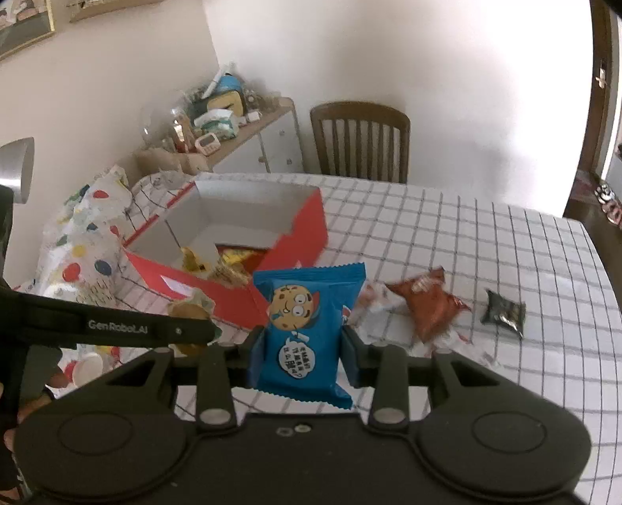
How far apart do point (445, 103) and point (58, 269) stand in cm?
128.1

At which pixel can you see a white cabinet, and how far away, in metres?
[270,146], 1.071 metres

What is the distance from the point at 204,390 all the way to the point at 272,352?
5.9 cm

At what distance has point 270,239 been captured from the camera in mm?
523

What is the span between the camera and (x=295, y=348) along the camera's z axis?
122 millimetres

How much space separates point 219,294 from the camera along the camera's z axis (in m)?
0.34

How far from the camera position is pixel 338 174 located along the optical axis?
1306 millimetres

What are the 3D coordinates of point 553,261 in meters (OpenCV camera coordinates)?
(0.416, 0.011, 0.378)

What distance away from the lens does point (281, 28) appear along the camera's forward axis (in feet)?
3.09

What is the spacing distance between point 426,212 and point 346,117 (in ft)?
2.47

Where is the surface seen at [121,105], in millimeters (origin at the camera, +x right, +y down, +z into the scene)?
(-642, -512, 764)

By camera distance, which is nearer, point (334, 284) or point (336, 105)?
point (334, 284)

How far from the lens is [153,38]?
775mm

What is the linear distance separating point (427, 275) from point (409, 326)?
2.73 inches

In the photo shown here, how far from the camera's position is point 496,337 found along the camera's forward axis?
313 mm

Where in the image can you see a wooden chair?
(361, 142)

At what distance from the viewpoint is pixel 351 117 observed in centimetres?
109.3

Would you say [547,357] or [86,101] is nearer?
[547,357]

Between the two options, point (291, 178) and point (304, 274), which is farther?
point (291, 178)
